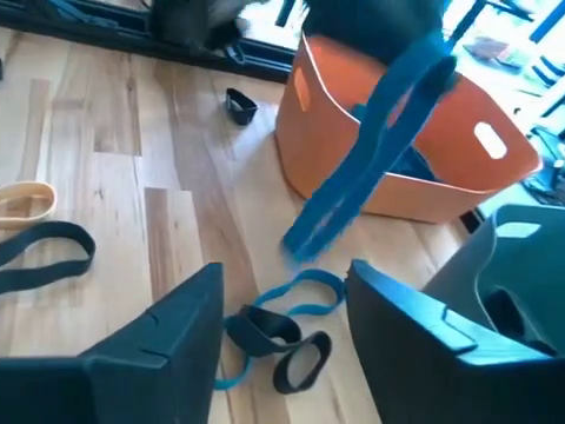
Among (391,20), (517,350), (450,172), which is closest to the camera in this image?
(517,350)

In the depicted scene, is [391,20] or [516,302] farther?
[516,302]

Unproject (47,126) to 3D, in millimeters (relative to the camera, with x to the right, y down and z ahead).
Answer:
(-216, -79, 334)

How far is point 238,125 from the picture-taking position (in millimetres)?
453

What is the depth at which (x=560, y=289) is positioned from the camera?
0.418 m

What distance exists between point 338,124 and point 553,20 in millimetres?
4679

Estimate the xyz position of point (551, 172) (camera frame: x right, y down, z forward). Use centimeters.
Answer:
(200.6, -29.6, 300.6)

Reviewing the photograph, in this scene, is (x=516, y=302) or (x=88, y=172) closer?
(x=88, y=172)

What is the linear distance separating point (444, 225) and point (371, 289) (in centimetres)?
45.1

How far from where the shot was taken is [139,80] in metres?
0.431

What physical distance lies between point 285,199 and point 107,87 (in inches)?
8.97

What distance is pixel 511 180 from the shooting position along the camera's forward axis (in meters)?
0.447

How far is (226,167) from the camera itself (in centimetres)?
39.9

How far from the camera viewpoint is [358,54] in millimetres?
202

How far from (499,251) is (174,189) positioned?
1.095 feet

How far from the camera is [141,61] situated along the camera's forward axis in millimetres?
456

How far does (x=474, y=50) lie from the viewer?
161.24 inches

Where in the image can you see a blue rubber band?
[376, 153]
